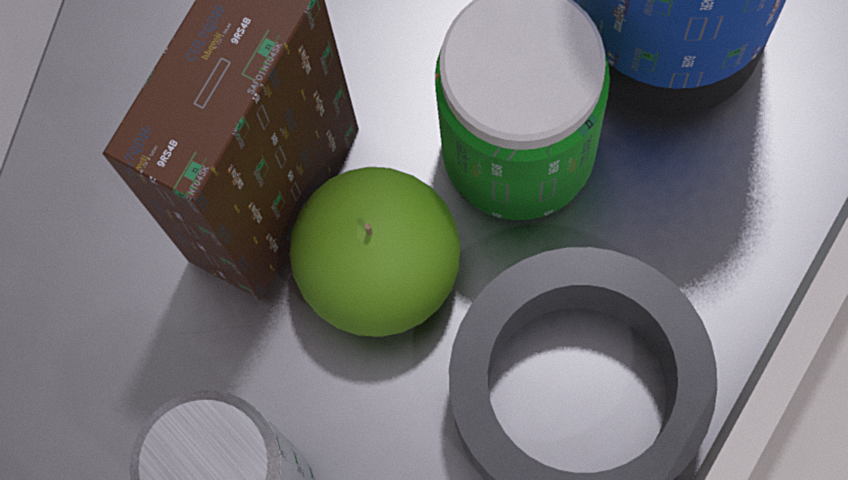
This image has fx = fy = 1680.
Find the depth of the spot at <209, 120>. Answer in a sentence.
Relative to the camera, the spot at <209, 120> sits at a depth of 0.577 meters.
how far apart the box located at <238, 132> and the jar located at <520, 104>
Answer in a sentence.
Measured point to point, the box located at <238, 132> and the jar located at <520, 104> are 0.112 meters apart.
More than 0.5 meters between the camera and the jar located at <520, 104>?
Yes
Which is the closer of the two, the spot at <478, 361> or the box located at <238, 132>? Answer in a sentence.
Looking at the spot at <478, 361> and the box located at <238, 132>, the camera sits closer to the box located at <238, 132>.
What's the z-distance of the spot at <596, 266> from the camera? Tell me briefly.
The depth at the spot at <596, 266> is 0.682 meters.
